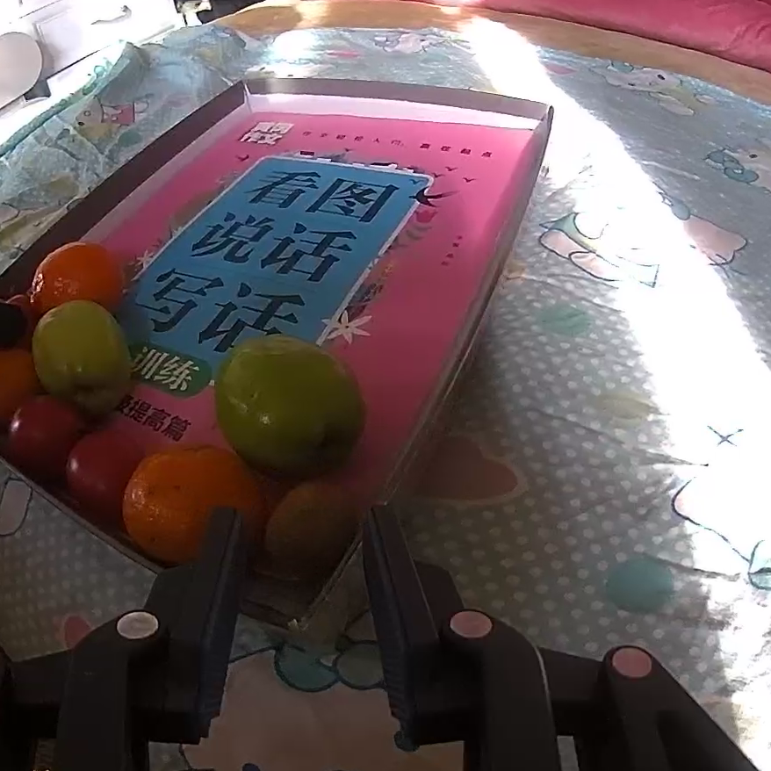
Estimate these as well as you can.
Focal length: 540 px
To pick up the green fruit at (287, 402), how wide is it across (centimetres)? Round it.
Approx. 5 cm.
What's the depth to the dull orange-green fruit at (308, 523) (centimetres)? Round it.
Approx. 14 cm.
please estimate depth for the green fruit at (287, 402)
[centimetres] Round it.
Approx. 15 cm.
